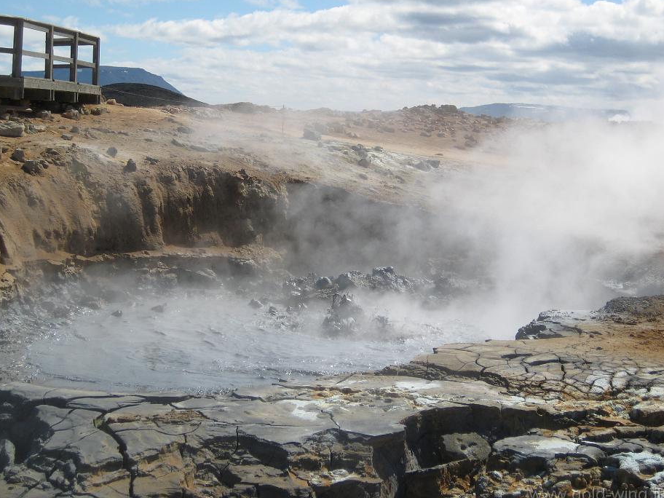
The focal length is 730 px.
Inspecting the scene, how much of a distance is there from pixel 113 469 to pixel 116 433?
332mm

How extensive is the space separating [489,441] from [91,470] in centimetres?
242

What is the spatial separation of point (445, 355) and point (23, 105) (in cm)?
760

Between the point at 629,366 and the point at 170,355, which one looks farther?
the point at 170,355

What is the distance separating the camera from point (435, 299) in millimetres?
9385

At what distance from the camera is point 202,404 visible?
15.7 ft

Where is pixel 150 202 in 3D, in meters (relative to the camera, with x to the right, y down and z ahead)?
(-2.27, -0.58, 9.10)

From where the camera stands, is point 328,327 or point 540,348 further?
point 328,327

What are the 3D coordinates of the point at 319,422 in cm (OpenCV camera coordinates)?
(-8, 109, 454)

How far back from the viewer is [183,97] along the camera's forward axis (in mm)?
18293

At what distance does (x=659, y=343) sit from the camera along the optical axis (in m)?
6.42

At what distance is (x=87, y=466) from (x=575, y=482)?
2716 millimetres

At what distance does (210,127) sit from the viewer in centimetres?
1230

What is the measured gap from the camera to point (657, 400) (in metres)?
5.03

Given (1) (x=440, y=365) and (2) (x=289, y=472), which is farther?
(1) (x=440, y=365)

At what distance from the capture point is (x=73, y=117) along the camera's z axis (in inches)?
430

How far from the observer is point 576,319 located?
7222mm

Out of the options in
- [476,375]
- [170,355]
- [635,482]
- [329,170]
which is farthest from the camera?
[329,170]

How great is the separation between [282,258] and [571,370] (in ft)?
16.7

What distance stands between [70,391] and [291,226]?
5.66m

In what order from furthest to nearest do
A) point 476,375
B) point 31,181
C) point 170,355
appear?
1. point 31,181
2. point 170,355
3. point 476,375

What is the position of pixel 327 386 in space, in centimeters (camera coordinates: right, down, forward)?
(-3, 100, 529)

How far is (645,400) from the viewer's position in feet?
16.6
